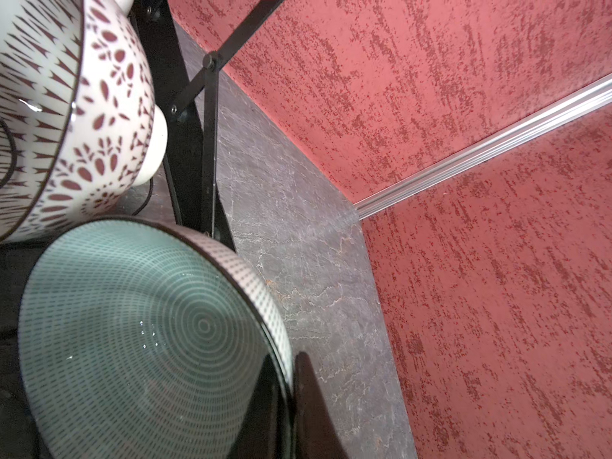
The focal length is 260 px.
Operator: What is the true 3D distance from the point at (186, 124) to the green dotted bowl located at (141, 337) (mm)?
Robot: It's about 139 millimeters.
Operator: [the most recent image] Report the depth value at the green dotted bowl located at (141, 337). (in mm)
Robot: About 125 millimeters.
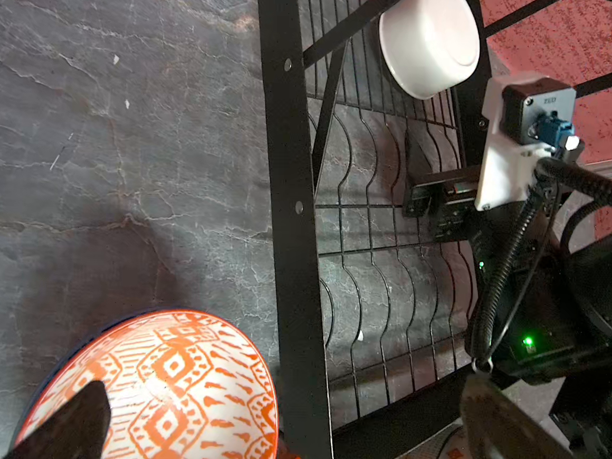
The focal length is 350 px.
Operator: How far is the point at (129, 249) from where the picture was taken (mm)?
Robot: The point at (129, 249) sits about 225 millimeters away.
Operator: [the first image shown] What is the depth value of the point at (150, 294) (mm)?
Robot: Approximately 123 millimeters.
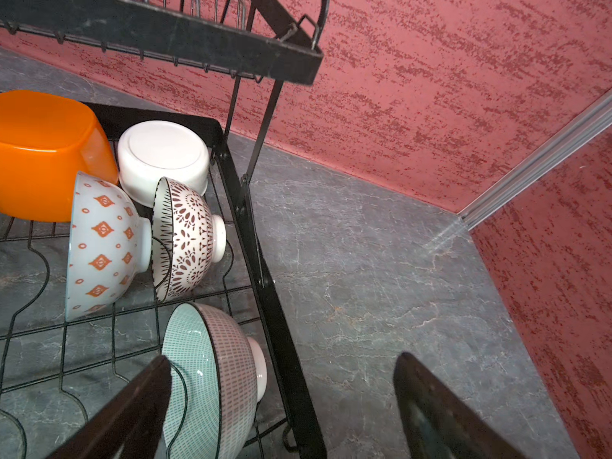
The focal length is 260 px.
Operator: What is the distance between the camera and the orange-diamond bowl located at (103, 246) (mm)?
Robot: About 174 millimeters.
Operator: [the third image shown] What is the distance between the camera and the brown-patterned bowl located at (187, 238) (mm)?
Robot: That's 205 millimeters.
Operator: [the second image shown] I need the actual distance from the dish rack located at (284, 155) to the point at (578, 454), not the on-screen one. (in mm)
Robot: 254 millimeters or so.
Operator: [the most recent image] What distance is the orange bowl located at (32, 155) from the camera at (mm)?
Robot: Close to 198 millimeters.
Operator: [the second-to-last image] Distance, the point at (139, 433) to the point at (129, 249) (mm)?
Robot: That's roughly 98 millimeters.
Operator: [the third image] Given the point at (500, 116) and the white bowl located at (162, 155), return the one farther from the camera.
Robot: The point at (500, 116) is further away.
